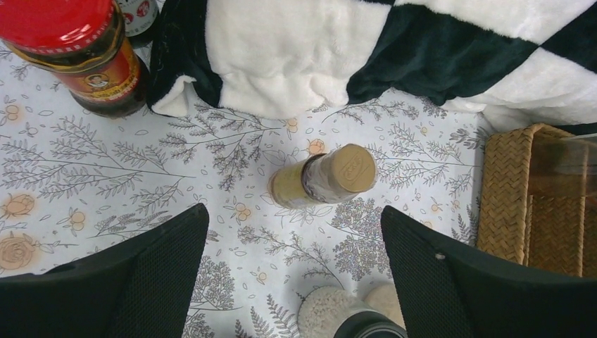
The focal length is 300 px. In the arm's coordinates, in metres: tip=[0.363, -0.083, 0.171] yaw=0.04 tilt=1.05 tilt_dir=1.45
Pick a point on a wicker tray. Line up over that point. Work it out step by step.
Wicker tray: at (538, 229)
Going straight down, the gripper lands at: (251, 215)
Offset right in the image ≈ 0.364 m
Offset up in the image ≈ -0.015 m
Image right, in the arm's axes = (cos(yaw), sin(yaw)) = (cos(0.04), sin(0.04)) = (0.999, 0.040)
Image up, in the arm's axes = (-sin(yaw), cos(yaw)) = (-0.040, 0.999)
Move = offset right * image right + offset up * image up = 0.364 * (0.999, 0.040) + (-0.015) * (-0.040, 0.999) = (0.364, 0.000) m
New position = tip + move = (0.363, -0.083) + (0.364, 0.000) = (0.727, -0.083) m
Distance to move = sqrt(0.364^2 + 0.000^2) = 0.364 m
Lined up before the move (within 0.02 m)? 0.364 >= 0.02, so no
